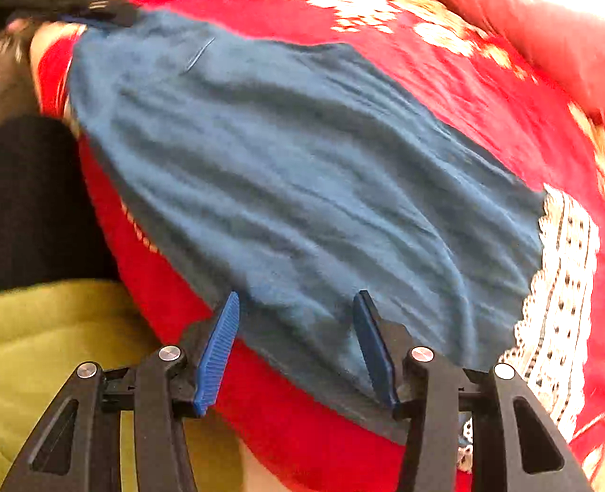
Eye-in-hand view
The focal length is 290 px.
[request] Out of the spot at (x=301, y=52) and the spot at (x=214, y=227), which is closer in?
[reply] The spot at (x=214, y=227).
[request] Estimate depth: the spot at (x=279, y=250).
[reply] Approximately 0.137 m.
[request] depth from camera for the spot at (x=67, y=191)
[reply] Approximately 0.178 m.
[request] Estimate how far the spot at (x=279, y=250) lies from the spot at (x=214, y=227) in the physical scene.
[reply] Approximately 0.036 m.
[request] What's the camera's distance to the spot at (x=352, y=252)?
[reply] Approximately 0.141 m.
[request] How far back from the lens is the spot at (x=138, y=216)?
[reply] Approximately 0.148 m.
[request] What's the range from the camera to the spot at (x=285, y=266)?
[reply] Approximately 0.134 m.
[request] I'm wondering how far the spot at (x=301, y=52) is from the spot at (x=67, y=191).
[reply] Approximately 0.237 m.
